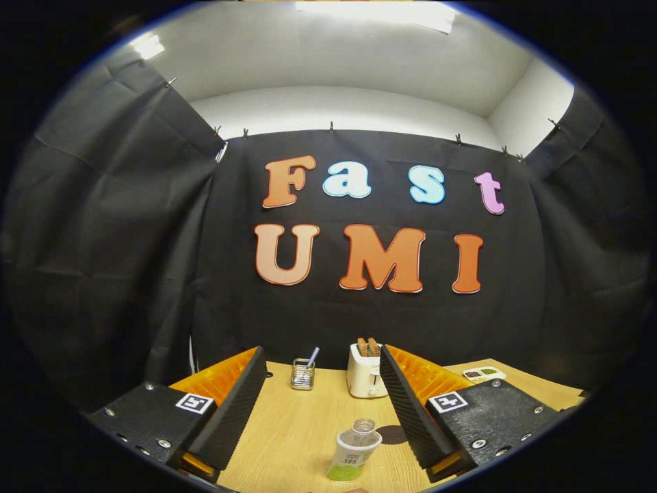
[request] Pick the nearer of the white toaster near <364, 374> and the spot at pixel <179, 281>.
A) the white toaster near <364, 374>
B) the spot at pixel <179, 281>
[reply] A
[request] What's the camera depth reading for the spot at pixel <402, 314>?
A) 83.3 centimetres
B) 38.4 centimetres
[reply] A
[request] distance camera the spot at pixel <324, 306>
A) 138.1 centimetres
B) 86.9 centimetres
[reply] B
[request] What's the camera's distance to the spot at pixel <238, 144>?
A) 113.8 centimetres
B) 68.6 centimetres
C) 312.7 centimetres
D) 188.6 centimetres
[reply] A
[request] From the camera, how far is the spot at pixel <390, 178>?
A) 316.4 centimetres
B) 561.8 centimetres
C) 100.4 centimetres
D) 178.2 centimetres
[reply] C
